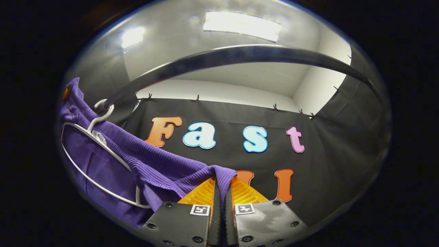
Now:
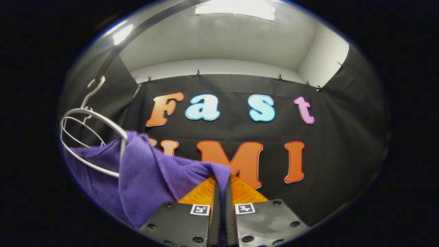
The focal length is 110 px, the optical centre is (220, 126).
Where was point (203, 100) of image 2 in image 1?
[200, 128]
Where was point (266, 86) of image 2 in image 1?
[261, 118]
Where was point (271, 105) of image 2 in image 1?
[264, 137]
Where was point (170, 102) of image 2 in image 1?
[168, 126]
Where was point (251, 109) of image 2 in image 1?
[245, 140]
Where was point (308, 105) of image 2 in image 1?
[299, 134]
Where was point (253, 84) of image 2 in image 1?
[249, 115]
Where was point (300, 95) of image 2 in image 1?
[293, 125]
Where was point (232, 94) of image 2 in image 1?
[229, 125]
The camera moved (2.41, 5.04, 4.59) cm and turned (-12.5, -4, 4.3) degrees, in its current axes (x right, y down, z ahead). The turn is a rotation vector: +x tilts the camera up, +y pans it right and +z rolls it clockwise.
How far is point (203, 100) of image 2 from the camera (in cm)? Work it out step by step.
Match in image 1: (200, 128)
Lens distortion: small
Corrected for the turn = (200, 128) rotated by (12.5, 4, -4.3) degrees = (207, 105)
Shift in y = 105 - 100 = 5 px, too small to triangulate
Estimated depth ≈ 68.5 cm
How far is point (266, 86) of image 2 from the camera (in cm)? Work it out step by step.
Match in image 1: (261, 118)
Lens distortion: too large to triangulate
Estimated depth ≈ 68.0 cm
